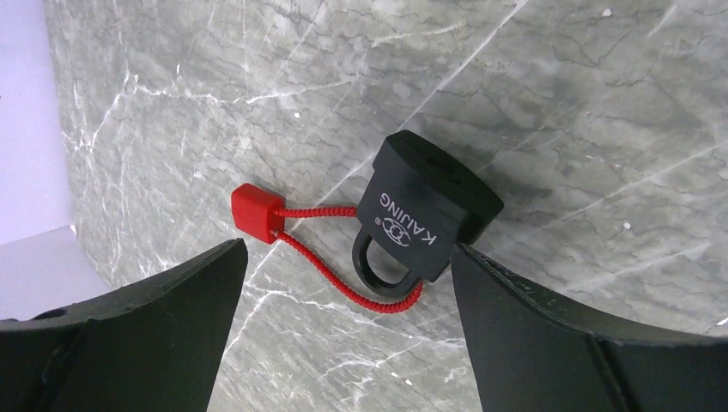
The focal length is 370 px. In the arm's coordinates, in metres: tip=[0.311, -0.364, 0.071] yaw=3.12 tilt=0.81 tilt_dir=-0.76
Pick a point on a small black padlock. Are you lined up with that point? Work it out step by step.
Small black padlock: at (431, 206)
Spot straight below the gripper: (389, 227)
Gap right in the image ~ 0.021 m
Gap up in the image ~ 0.016 m
Image right, in the arm's axes = (cos(yaw), sin(yaw)) = (cos(3.12), sin(3.12)) = (-1.000, 0.022)
Image up, in the arm's axes = (-sin(yaw), cos(yaw)) = (-0.022, -1.000)
Move = gap right * image right + gap up * image up = 0.021 * (-1.000, 0.022) + 0.016 * (-0.022, -1.000) = (-0.021, -0.016) m
Goal = tip + move = (0.311, -0.364) + (-0.021, -0.016) = (0.290, -0.380) m
Distance to move = sqrt((-0.021)**2 + (-0.016)**2) = 0.026 m
Lined up (within 0.02 m)? 0.026 >= 0.02, so no
